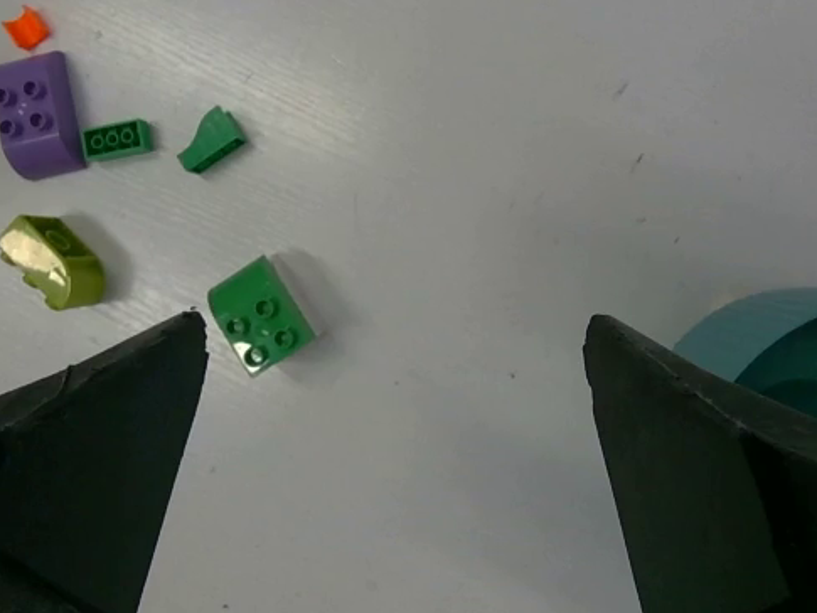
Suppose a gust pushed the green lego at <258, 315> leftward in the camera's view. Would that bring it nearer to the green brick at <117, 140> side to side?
yes

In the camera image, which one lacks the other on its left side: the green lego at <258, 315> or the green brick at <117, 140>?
the green brick

